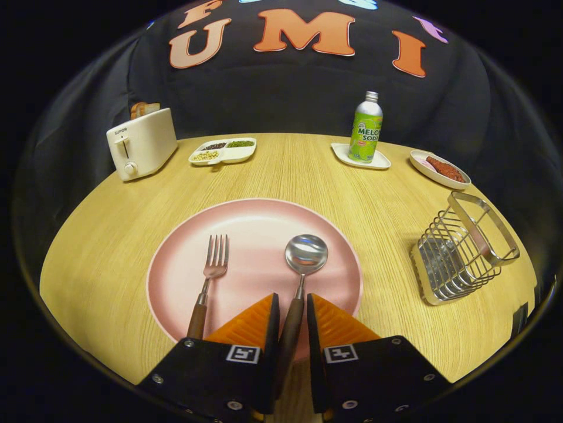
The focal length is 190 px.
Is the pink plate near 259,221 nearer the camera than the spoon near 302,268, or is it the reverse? spoon
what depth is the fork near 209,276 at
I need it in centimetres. 17.0
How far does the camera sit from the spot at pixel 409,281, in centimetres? 16.8
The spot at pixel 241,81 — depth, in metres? 0.534
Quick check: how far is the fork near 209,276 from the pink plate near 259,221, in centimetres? 9.9
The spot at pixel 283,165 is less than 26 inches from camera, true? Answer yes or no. yes
